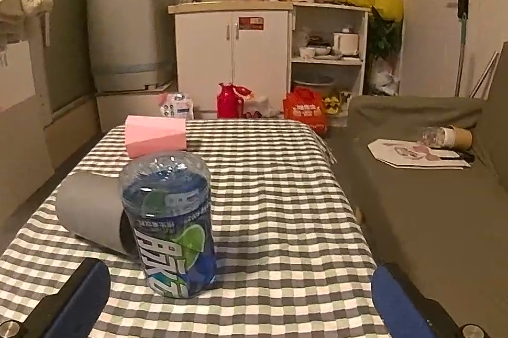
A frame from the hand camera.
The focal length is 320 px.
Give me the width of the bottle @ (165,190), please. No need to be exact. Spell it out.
six centimetres
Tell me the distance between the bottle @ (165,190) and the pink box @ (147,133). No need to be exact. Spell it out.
twenty-eight centimetres
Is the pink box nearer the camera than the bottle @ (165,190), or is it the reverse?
the bottle
